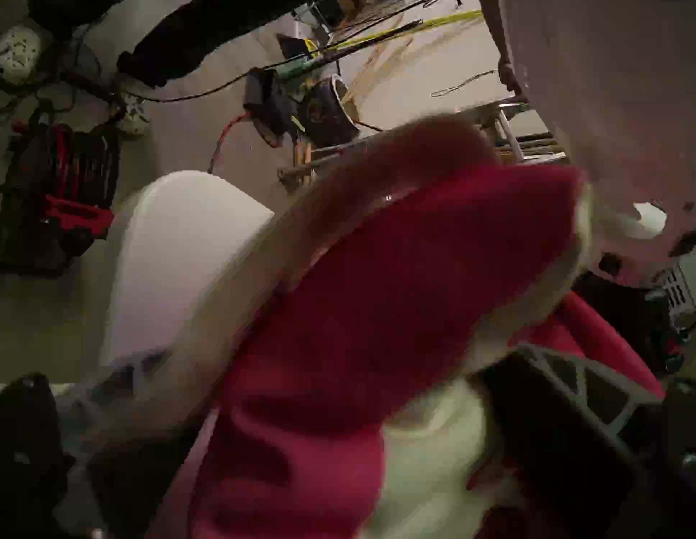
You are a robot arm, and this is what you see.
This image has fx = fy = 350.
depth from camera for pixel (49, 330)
The camera is 0.714m from pixel (49, 330).
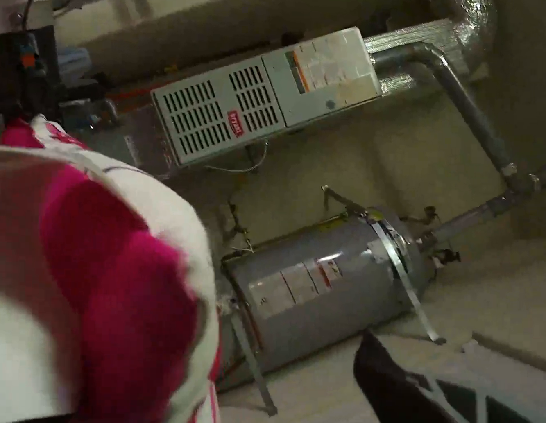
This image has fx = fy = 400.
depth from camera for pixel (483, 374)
The camera is 1.524m from pixel (483, 374).
